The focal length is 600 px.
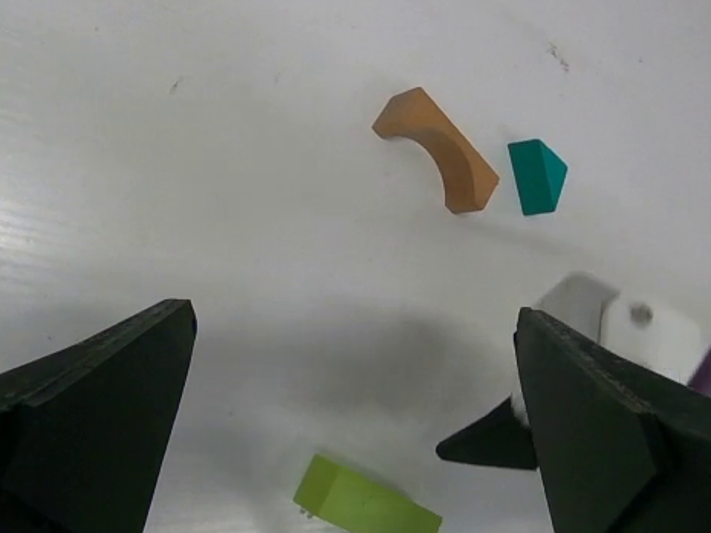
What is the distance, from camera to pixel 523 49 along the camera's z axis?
39.4 centimetres

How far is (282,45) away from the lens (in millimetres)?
294

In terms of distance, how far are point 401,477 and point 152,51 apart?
249mm

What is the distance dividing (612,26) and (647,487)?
46.4 centimetres

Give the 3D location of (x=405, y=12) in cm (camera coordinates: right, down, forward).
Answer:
(2.9, -14.5, 33.8)

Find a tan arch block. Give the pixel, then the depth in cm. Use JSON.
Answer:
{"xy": [441, 148], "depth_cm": 33.7}

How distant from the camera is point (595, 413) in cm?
9.4

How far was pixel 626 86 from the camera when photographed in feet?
1.518

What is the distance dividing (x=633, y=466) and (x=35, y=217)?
22.7 centimetres

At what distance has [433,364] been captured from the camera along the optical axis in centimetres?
34.6

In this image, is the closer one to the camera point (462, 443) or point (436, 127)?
point (462, 443)

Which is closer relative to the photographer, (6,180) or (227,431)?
(6,180)

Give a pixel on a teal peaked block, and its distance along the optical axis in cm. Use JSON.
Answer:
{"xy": [537, 176], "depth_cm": 37.3}

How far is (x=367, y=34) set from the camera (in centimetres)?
32.3

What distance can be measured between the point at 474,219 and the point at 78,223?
22.2cm

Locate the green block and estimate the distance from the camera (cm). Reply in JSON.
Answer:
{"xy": [367, 506], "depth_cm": 29.0}

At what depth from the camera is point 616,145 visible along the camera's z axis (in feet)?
1.486

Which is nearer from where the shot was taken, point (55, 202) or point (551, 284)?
point (55, 202)

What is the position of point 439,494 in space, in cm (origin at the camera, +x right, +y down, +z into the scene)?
(4.9, 13.1, 34.7)

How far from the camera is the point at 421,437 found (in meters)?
0.340
